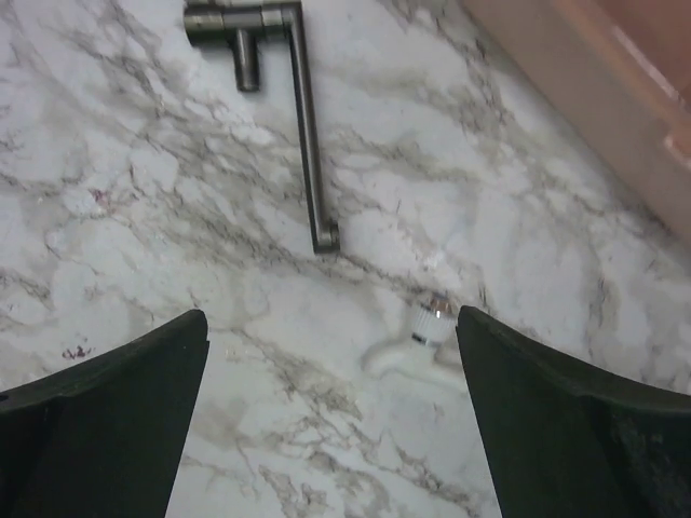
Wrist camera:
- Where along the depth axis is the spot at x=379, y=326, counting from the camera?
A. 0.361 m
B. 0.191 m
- A.
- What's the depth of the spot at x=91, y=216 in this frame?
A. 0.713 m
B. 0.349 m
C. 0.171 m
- B.
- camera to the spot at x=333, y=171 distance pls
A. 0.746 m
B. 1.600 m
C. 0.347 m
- C.
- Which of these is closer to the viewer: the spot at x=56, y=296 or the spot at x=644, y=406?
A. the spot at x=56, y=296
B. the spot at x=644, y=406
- B.
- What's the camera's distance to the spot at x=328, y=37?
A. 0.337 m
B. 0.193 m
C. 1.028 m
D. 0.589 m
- A.
